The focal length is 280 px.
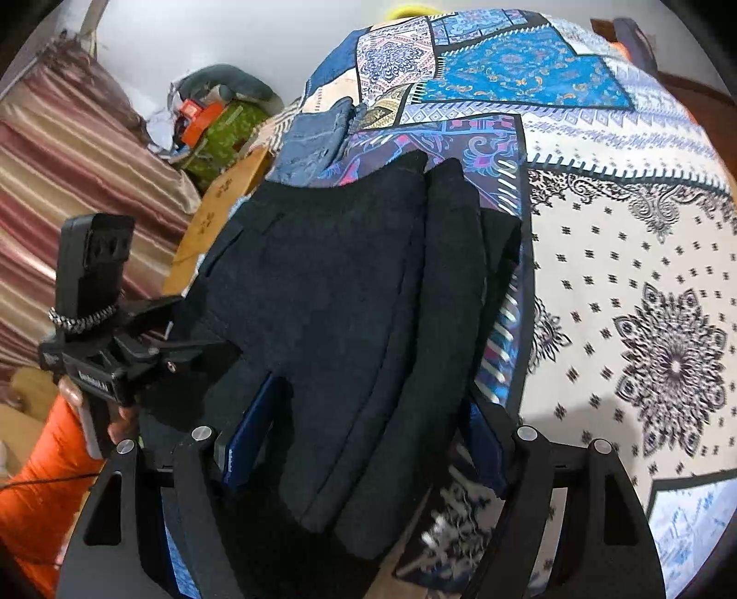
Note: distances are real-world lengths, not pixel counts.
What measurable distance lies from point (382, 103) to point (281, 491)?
0.380 m

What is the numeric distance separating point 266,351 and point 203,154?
1.633m

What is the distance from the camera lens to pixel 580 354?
110mm

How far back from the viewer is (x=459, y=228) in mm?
113

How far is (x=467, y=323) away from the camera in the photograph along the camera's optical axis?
3.89 inches

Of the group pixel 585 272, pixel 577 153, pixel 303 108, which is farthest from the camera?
pixel 303 108

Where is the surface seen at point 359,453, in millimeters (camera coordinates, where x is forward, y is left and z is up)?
(90, 0, -51)

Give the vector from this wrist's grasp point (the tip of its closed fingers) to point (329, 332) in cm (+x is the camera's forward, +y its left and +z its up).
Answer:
(-0.8, 1.5, 2.5)

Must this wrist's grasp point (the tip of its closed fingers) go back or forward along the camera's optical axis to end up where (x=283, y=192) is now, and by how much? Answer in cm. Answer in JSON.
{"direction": "forward", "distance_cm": 6.7}

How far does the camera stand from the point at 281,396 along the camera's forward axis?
0.368 ft

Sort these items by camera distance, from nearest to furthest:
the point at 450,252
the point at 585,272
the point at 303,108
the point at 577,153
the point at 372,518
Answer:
1. the point at 372,518
2. the point at 450,252
3. the point at 585,272
4. the point at 577,153
5. the point at 303,108

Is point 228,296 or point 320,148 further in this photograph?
point 320,148

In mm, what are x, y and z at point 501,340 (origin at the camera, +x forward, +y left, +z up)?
(119, -65, -16)

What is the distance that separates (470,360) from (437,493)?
5.7cm

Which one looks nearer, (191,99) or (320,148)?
(320,148)

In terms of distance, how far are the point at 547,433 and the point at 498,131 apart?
224mm

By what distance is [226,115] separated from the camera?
118.5 cm

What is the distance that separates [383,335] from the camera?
105 millimetres

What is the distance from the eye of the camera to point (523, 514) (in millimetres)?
41

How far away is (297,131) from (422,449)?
0.547 meters

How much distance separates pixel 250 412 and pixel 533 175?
22.6 centimetres

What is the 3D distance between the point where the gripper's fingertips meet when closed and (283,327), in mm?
48

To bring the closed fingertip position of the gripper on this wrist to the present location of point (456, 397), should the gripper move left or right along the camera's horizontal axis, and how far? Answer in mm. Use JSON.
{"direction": "right", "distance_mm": 32}

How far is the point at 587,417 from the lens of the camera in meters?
0.094

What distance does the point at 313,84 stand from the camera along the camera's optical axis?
546 millimetres

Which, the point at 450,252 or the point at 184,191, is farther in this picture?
the point at 184,191

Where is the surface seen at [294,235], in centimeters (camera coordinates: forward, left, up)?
(16.2, 3.9, 4.2)
